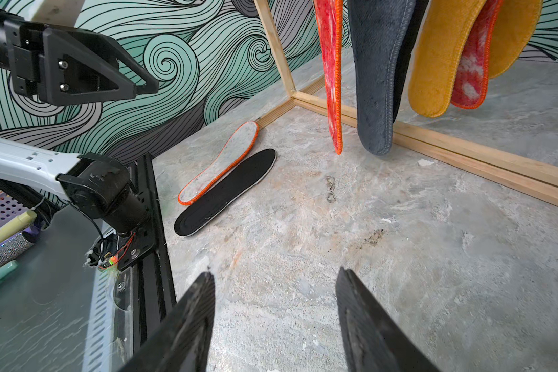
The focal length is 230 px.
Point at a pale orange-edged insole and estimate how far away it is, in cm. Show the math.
Position in the image: (222, 162)
Opposite edges: (184, 204), (257, 125)
Span in the image = √((257 − 184)² + (204 − 125)²) = 108 px
True span ≈ 24.9 cm
Distance = focal length × true span ÷ span in the image = 230 × 24.9 ÷ 108 = 53.0 cm
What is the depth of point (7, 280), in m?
0.514
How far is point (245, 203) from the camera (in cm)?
41.9
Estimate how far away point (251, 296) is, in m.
0.291
